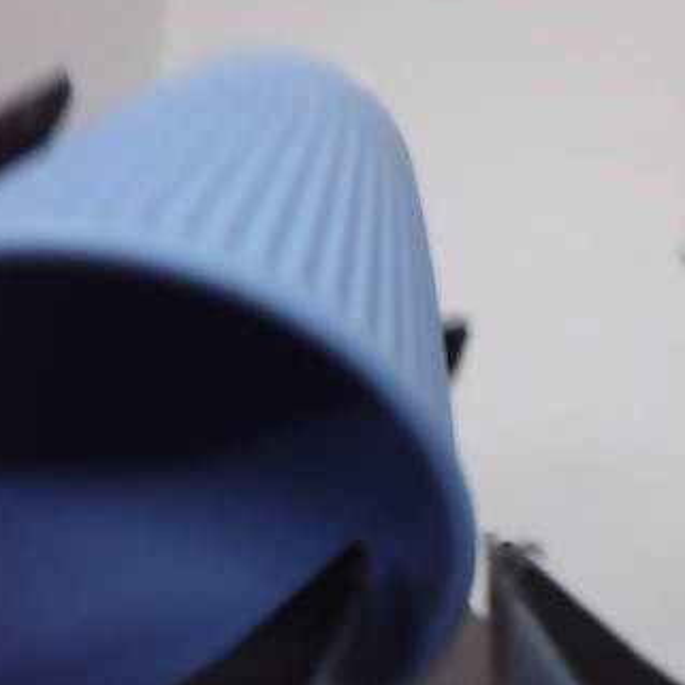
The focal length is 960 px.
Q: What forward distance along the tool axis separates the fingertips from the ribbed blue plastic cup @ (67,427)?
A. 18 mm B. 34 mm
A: B
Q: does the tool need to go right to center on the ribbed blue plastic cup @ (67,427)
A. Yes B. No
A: B
